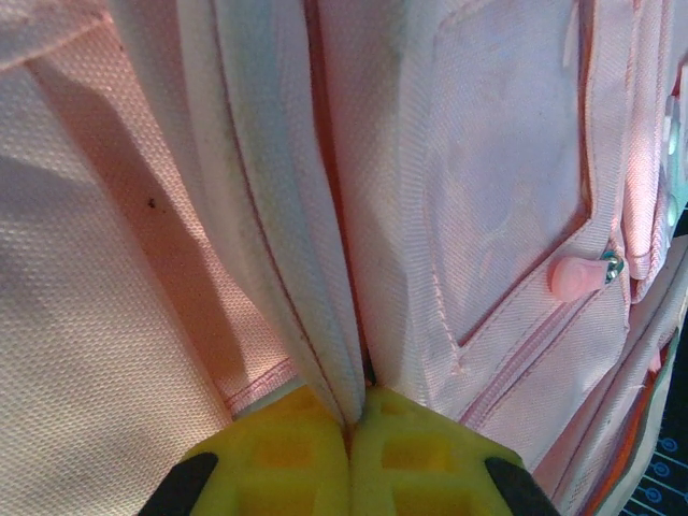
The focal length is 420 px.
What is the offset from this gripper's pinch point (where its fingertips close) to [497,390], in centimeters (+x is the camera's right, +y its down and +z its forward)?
(5.5, 1.5, 6.1)

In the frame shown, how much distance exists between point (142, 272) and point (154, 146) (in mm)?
22

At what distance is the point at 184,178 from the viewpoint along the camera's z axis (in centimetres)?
7.1

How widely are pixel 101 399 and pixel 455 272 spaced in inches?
3.71

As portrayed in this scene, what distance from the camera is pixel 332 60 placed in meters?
0.07

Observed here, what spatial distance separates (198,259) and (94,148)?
25 millimetres

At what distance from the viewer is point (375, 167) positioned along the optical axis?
0.266 feet

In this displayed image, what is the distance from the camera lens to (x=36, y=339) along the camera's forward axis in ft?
0.22

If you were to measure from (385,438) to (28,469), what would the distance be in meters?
0.06

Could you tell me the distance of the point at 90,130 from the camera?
2.60 inches

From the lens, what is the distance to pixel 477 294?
0.14 m

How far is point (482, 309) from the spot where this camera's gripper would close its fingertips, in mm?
66

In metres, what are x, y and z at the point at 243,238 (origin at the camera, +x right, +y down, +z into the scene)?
(-0.017, -0.003, 0.069)

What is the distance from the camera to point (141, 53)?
0.206 feet

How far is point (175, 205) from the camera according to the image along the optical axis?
0.07 metres

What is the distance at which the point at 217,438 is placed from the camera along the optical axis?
6.8 cm

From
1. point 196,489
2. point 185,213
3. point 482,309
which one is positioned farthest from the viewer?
point 482,309

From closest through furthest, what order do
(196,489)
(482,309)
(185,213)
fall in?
1. (196,489)
2. (185,213)
3. (482,309)

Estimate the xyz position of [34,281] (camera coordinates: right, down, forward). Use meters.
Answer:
(-0.049, 0.004, 0.065)

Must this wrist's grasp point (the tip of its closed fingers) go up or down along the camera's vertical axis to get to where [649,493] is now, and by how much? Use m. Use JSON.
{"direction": "down", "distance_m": 0.289}

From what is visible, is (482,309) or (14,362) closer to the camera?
(14,362)

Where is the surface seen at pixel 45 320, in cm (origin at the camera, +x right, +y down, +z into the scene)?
(-4.8, 1.0, 6.7)

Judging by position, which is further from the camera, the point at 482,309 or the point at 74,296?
the point at 482,309

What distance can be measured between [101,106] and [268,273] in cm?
3.8

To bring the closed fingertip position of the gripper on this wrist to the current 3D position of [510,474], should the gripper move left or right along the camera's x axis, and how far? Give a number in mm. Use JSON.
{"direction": "right", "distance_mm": 22}
